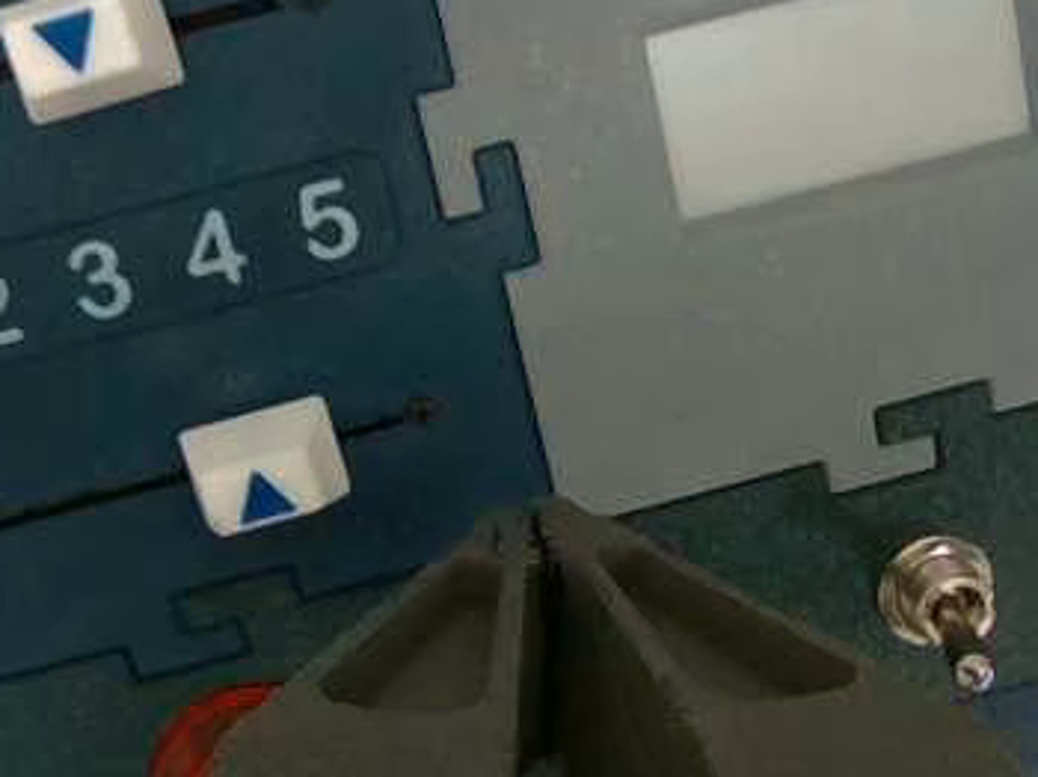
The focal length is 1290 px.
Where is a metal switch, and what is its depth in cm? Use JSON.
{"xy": [941, 597], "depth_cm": 17.9}
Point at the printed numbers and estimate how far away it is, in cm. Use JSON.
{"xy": [102, 277], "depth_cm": 16.4}
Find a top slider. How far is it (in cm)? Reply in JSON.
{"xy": [90, 45], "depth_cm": 14.3}
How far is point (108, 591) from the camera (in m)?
0.174
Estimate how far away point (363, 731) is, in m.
0.084
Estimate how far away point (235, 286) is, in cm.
16.6
